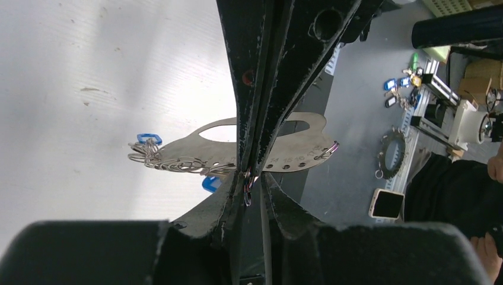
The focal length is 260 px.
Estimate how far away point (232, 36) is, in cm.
8.8
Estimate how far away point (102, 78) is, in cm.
29.3
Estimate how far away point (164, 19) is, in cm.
31.9
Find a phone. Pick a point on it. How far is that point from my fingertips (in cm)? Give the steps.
Where the fingertips would meet: pixel (252, 176), depth: about 14.9 cm
Phone: pixel (387, 203), depth: about 71.2 cm
Ahead = object depth - fingertip depth = 71.2 - 14.9 = 56.3 cm
Right of the fingertips: about 37.0 cm
Down from the fingertips: about 14.4 cm
Straight-line distance = sqrt(ahead^2 + right^2 + down^2) = sqrt(56.3^2 + 37.0^2 + 14.4^2) = 68.9 cm
